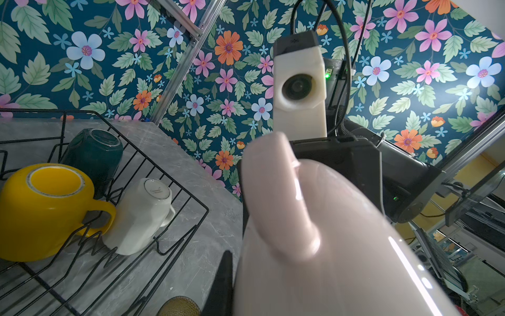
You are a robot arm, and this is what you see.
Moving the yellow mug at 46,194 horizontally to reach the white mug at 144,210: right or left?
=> right
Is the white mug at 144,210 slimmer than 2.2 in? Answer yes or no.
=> no
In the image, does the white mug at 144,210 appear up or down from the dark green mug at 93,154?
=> down
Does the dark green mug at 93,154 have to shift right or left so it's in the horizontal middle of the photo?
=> right
